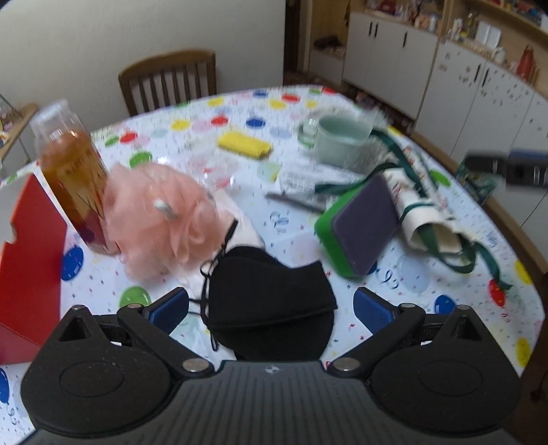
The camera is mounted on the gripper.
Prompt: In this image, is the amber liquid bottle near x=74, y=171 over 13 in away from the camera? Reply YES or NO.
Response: NO.

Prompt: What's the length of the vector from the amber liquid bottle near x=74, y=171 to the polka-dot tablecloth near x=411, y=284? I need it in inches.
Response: 14.6

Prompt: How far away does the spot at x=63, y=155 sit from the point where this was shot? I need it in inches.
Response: 6.7

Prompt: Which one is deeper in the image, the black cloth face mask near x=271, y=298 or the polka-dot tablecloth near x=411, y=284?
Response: polka-dot tablecloth

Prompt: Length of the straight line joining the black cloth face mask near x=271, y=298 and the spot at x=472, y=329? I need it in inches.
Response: 6.8

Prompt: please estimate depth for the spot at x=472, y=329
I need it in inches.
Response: 2.5

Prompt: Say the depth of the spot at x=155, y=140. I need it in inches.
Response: 17.1

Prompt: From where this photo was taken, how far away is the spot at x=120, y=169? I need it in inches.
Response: 9.0

